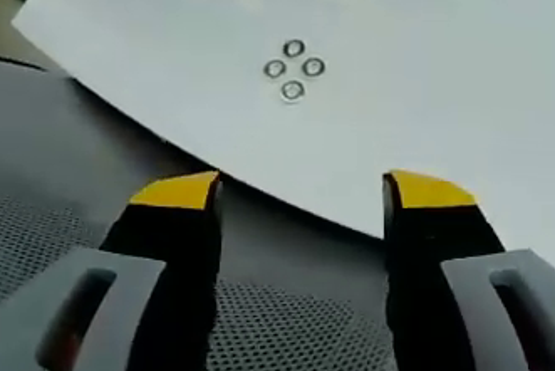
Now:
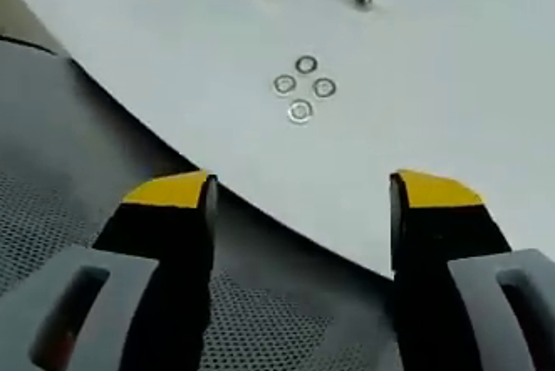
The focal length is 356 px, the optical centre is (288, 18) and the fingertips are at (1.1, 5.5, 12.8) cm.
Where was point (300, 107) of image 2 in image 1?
[292, 88]
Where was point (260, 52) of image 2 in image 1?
[247, 44]
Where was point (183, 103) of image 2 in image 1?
[179, 100]
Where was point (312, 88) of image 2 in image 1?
[302, 69]
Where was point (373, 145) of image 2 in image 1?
[365, 119]
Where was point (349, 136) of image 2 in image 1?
[342, 111]
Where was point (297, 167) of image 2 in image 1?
[294, 145]
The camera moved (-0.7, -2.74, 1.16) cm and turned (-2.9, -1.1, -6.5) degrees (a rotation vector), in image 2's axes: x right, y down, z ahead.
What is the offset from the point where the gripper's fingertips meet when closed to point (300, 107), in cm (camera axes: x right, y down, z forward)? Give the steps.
In image 1: (292, 88)
Lens distortion: small
With the camera's turn undone = (292, 88) rotated by (2.9, 1.1, 6.5) degrees = (292, 70)
Disparity in y = 70 - 107 = -37 px
Pixels from centre = 70 - 18 = 52 px
Depth = (focal length * move down - pixels from centre * move ahead) / disparity = (356 * (-2.74) - 52 * 1.16) / (-37) = (-975.44 - 60.32) / (-37) = -1035.76 / (-37) = 28.0 cm
Right of the camera ≈ 1.0 cm
Down from the camera ≈ 7.2 cm
From the fingertips = (right, down, depth) - fingertips = (1.0, 7.2, 28.0) - (1.1, 5.5, 12.8) = (-0.1, 1.7, 15.2) cm
Between the fingers? no
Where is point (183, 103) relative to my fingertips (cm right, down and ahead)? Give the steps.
In image 1: (179, 100)
Lens distortion: small
With the camera's turn undone = (179, 100) rotated by (2.9, 1.1, 6.5) degrees = (180, 69)
Disparity in y = 69 - 103 = -34 px
Pixels from centre = 69 - 18 = 51 px
Depth = (focal length * move down - pixels from centre * move ahead) / disparity = (356 * (-2.74) - 51 * 1.16) / (-34) = (-975.44 - 59.16) / (-34) = -1034.6 / (-34) = 30.4 cm
Right of the camera ≈ -9.4 cm
Down from the camera ≈ 7.6 cm
From the fingertips = (right, down, depth) - fingertips = (-9.4, 7.6, 30.4) - (1.1, 5.5, 12.8) = (-10.5, 2.1, 17.6) cm
Between the fingers? no
